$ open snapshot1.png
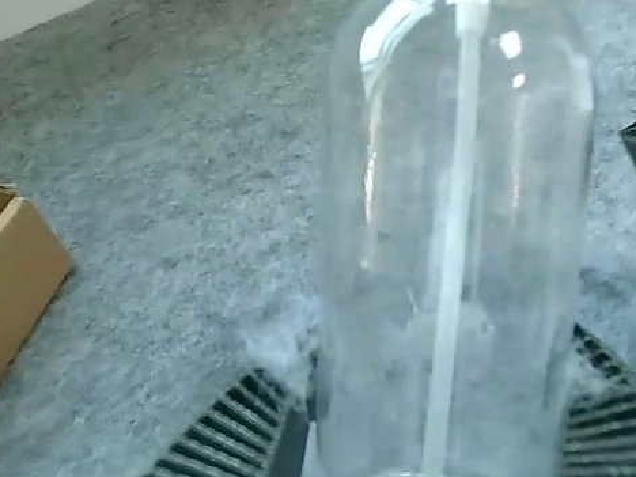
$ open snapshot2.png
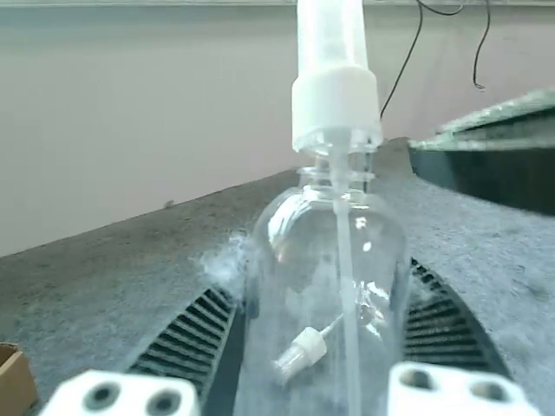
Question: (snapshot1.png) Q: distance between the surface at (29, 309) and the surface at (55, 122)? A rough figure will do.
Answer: 131 mm.

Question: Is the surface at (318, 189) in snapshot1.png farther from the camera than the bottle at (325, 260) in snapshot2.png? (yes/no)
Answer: Yes.

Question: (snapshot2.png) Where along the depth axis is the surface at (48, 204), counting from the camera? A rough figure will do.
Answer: 431 mm.

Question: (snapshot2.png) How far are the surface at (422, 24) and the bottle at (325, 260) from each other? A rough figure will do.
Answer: 675 mm.

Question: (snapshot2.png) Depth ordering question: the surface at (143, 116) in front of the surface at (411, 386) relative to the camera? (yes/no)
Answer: No.

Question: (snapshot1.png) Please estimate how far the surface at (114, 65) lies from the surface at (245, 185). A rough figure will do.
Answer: 140 mm.

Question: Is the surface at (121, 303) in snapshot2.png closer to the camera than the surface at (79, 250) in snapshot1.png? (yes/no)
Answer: No.

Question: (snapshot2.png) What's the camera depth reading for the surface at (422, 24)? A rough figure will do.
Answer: 649 mm.

